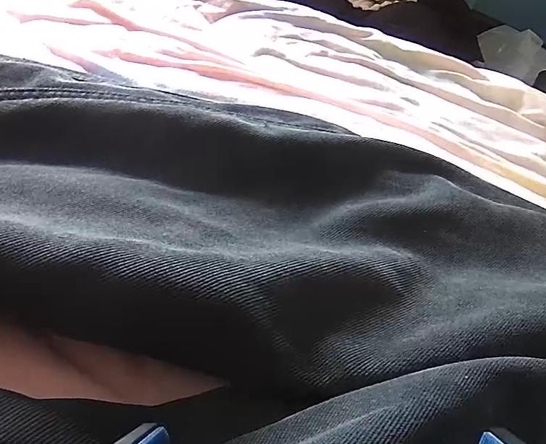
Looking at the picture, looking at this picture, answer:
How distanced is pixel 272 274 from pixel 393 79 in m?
0.496

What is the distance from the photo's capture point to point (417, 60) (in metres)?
0.671

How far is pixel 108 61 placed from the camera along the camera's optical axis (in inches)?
16.02

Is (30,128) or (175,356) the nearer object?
(175,356)

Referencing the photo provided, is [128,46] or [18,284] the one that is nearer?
[18,284]

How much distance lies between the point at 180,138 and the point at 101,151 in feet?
0.121

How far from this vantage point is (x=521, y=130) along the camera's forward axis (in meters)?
0.624

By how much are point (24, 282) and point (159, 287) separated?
0.152 ft

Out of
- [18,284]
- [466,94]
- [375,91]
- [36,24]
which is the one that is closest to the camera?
[18,284]

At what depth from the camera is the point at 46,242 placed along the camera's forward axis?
167 millimetres

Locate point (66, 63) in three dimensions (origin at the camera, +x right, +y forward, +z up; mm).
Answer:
(-161, 389, 127)

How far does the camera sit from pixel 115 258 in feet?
0.547

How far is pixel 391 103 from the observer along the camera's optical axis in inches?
20.49

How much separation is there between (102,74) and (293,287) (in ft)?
0.923

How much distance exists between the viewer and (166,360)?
0.176 m

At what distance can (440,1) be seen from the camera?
51.37 inches

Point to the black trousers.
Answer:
[258,226]

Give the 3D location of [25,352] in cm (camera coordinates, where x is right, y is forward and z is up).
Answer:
(-8.5, 16.8, -4.2)
